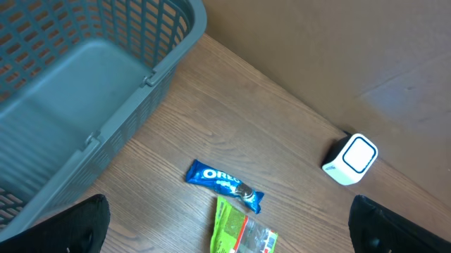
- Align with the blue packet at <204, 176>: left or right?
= left
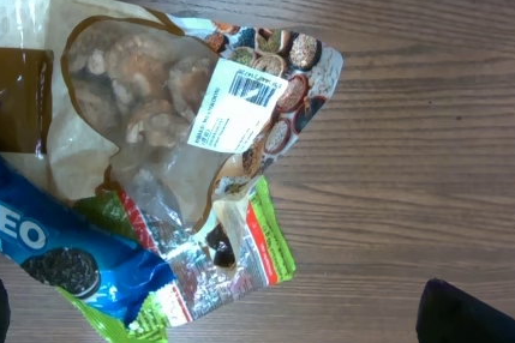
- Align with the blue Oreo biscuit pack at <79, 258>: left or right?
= left
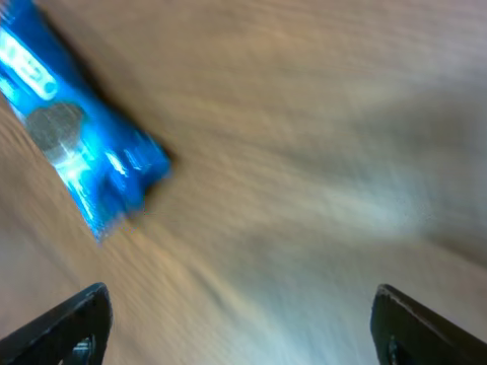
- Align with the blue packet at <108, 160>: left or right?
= left
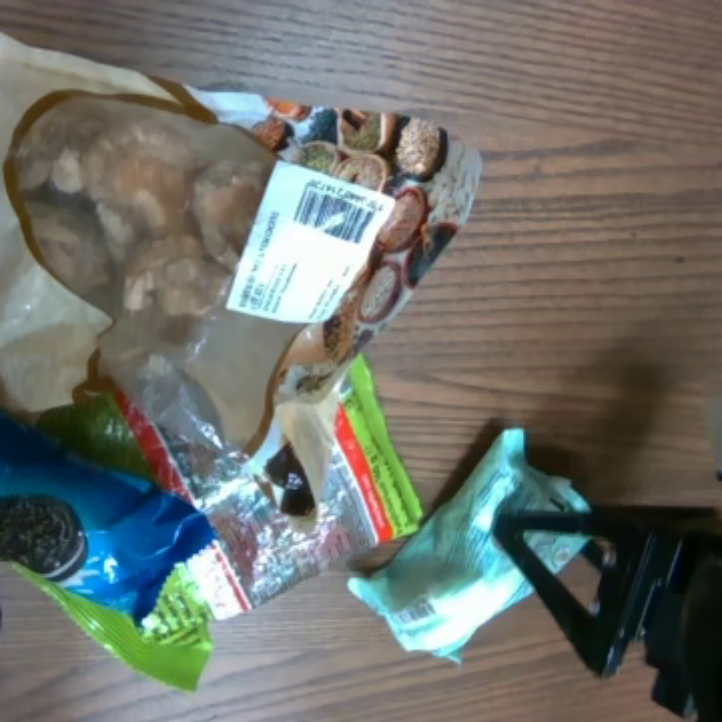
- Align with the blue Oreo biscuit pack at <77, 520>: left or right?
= left
